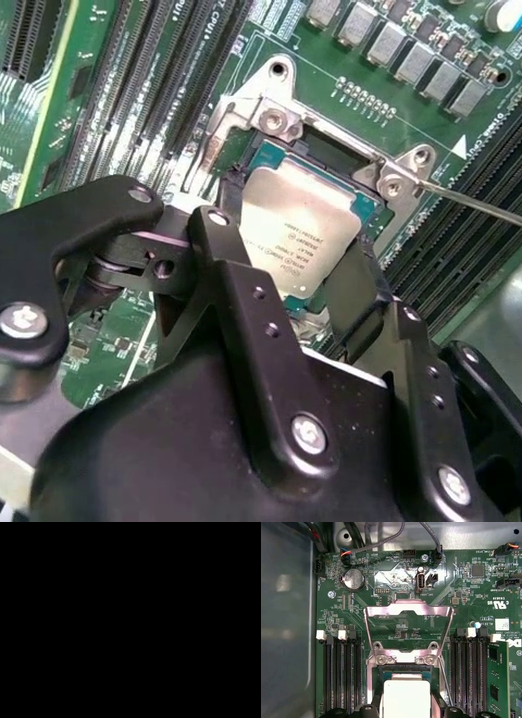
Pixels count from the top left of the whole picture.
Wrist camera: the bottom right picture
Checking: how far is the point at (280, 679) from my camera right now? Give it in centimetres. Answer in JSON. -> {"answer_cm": 11.8}
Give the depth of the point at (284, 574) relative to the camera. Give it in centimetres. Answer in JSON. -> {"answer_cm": 12.3}
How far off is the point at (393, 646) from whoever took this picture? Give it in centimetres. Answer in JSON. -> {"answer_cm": 16.0}
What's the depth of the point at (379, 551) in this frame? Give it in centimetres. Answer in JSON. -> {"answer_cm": 16.4}
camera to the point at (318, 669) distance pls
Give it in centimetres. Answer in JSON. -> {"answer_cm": 16.1}
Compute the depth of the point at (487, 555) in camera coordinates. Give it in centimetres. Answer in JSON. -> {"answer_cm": 15.8}
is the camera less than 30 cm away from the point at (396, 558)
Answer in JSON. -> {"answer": true}
